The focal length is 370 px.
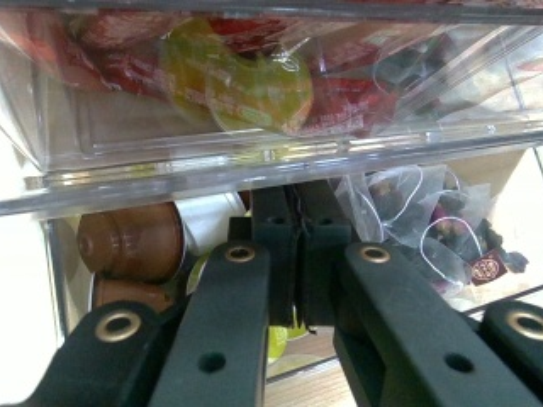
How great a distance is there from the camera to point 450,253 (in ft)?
0.718

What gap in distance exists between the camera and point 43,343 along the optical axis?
0.663 feet

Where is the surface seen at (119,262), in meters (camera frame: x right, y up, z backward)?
(-0.065, -0.025, -0.155)

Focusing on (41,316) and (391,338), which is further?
(41,316)

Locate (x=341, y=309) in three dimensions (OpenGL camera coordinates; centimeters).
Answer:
(1.5, -2.3, -7.9)

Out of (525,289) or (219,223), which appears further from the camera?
(525,289)

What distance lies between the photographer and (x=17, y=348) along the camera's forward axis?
198 millimetres

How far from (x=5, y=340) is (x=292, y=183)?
0.644ft

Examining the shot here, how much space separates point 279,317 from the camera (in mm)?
87

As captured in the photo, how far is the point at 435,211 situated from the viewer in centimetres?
22.5

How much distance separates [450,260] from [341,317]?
165 millimetres

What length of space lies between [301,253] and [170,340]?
0.118ft

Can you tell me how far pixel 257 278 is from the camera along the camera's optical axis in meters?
0.069

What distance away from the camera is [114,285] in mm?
143

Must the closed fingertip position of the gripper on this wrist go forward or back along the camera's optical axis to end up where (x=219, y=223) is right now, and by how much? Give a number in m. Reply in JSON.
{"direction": "forward", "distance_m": 0.064}

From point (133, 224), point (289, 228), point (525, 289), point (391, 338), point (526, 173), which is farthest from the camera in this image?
point (526, 173)

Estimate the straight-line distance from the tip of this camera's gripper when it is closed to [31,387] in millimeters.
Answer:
180

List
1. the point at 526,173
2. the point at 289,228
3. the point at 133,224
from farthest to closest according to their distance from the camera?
the point at 526,173 → the point at 133,224 → the point at 289,228

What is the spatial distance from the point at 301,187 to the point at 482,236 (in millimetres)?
169

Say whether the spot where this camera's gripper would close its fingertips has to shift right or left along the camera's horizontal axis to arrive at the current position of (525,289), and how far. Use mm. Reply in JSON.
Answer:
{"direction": "right", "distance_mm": 131}

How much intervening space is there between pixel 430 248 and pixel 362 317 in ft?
0.569

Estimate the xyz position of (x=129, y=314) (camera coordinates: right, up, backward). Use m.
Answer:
(-0.024, -0.019, -0.062)

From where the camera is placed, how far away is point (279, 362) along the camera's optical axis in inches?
5.99

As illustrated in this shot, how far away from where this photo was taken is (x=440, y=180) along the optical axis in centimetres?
22.8

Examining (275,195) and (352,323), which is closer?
(352,323)

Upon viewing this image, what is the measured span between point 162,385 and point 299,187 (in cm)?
6.9

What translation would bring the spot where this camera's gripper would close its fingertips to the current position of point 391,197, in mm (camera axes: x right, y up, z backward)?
(61, 5, -100)
